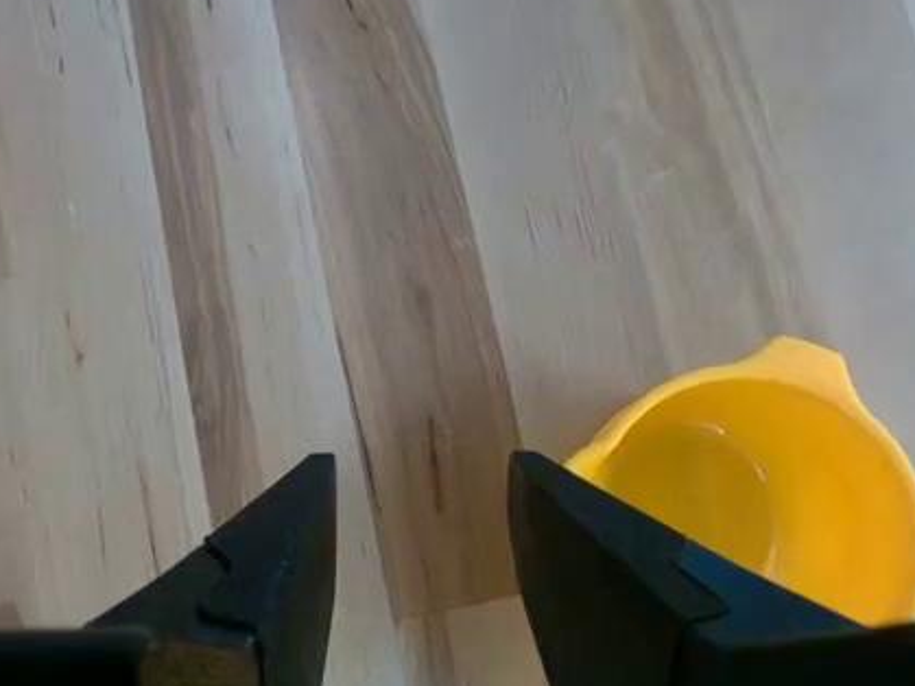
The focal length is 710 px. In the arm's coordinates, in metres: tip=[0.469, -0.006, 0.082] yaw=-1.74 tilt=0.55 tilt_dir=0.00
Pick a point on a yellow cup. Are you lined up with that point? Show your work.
Yellow cup: at (750, 453)
Spot straight below the gripper: (432, 484)
Gap right in the image ≈ 0.083 m
Gap up in the image ≈ 0.009 m
Image right, in the arm's axes = (cos(yaw), sin(yaw)) = (cos(-1.74), sin(-1.74)) = (-0.168, -0.986)
Image up, in the arm's axes = (-sin(yaw), cos(yaw)) = (0.986, -0.168)
Move = gap right · image right + gap up · image up = 0.083 · (-0.168, -0.986) + 0.009 · (0.986, -0.168) = (-0.005, -0.083) m
New position = tip + move = (0.469, -0.006) + (-0.005, -0.083) = (0.464, -0.089) m
Distance to move = √((-0.005)² + (-0.083)²) = 0.083 m
Lined up (within 0.02 m)? 0.083 ≥ 0.02, so no
